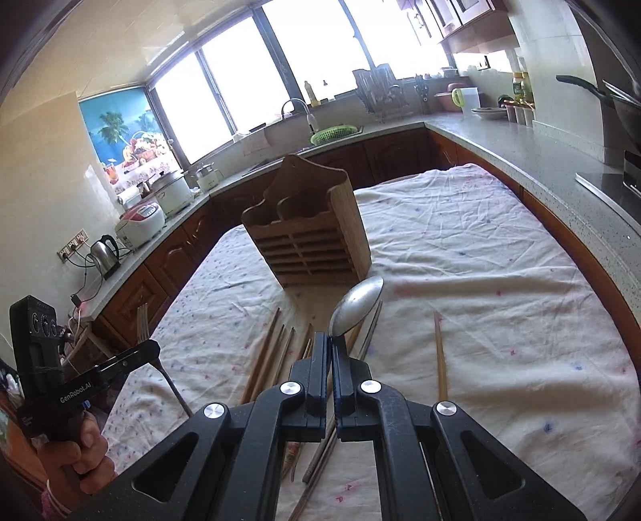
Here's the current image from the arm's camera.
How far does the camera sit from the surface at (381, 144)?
45 in
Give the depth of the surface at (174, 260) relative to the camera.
46 in
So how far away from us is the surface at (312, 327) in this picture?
12 in
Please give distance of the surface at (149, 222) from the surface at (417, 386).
56 in
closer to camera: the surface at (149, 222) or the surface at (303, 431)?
the surface at (303, 431)
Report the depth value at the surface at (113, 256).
41 in
